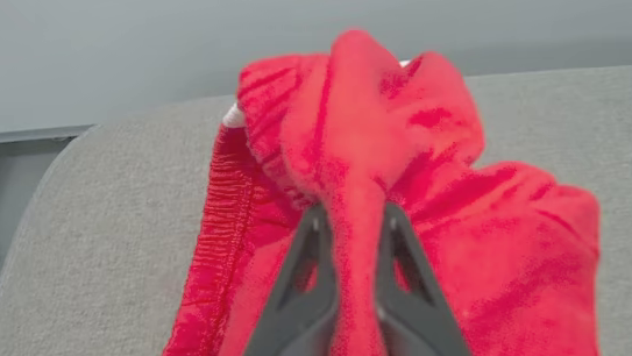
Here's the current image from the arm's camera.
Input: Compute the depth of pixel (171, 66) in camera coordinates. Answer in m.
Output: Looks like 0.708 metres.
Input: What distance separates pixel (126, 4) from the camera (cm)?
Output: 62.7 centimetres, roughly.
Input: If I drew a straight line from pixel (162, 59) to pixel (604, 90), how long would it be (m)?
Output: About 0.503 metres, straight-line.
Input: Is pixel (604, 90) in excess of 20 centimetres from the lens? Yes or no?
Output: Yes
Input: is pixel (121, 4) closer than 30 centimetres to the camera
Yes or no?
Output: No
